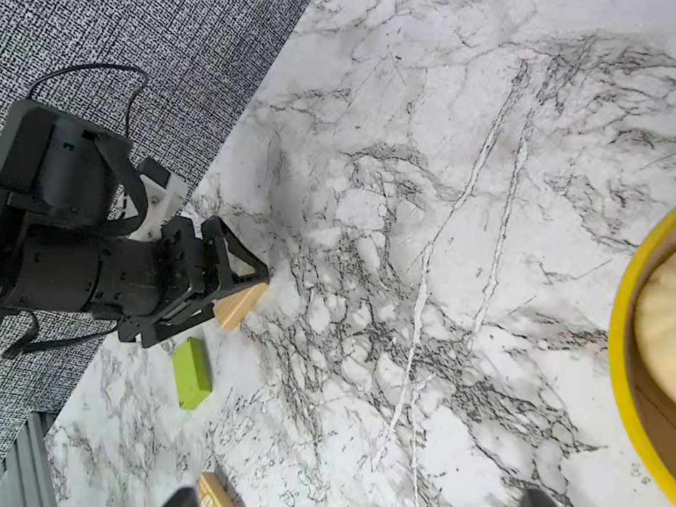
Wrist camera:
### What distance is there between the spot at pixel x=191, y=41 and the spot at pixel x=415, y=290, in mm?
445 millimeters.

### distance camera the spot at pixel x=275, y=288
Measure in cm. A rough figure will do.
46 centimeters.

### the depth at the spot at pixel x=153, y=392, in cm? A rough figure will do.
53 centimeters.

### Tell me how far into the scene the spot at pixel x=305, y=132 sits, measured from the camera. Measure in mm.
512 millimeters.

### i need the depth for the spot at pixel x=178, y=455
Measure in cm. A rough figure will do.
47 centimeters.

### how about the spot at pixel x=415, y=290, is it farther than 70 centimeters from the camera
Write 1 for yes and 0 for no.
0

